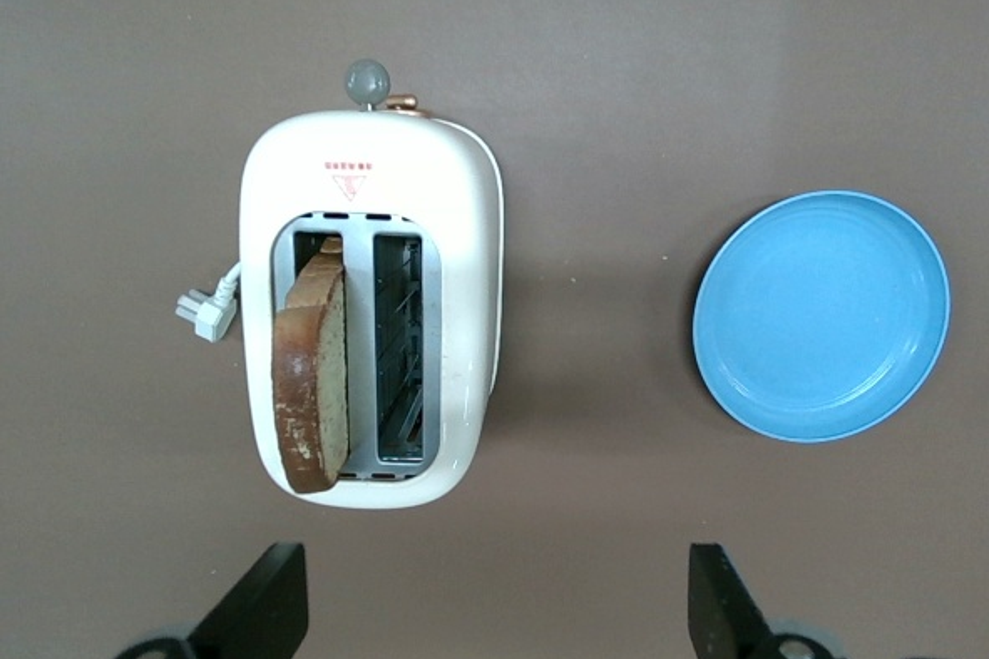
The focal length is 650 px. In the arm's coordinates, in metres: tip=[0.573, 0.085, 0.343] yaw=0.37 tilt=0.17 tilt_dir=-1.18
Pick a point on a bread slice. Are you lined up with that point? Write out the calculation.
Bread slice: at (310, 321)
Spot straight below the gripper: (525, 276)
Error right in the picture ≈ -0.092 m
Error up in the picture ≈ 0.026 m (measured parallel to the ground, though from here the point appears below the landing spot)
Picture right, in the arm's axes = (cos(yaw), sin(yaw)) = (cos(0.37), sin(0.37)) = (0.932, 0.362)
Picture up, in the arm's axes = (-sin(yaw), cos(yaw)) = (-0.362, 0.932)
Move = error right × picture right + error up × picture up = -0.092 × (0.932, 0.362) + 0.026 × (-0.362, 0.932) = (-0.095, -0.009) m
Target = tip + move = (0.573, 0.085) + (-0.095, -0.009) = (0.478, 0.076) m
Distance to move = √((-0.095)² + (-0.009)²) = 0.095 m
Lined up (within 0.02 m)? 0.095 ≥ 0.02, so no
